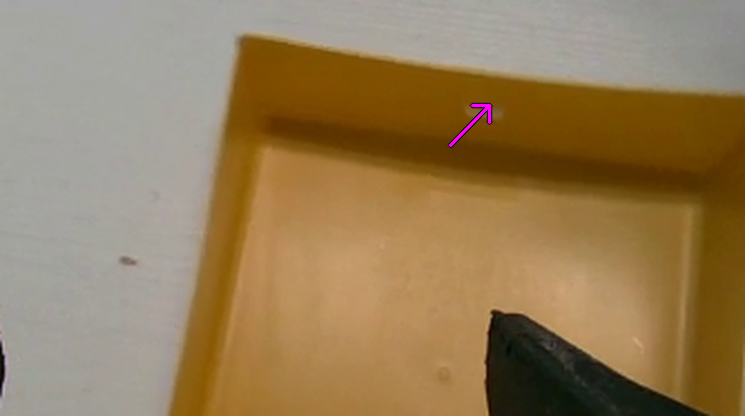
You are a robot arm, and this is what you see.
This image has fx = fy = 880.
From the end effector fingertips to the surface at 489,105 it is 0.199 m.
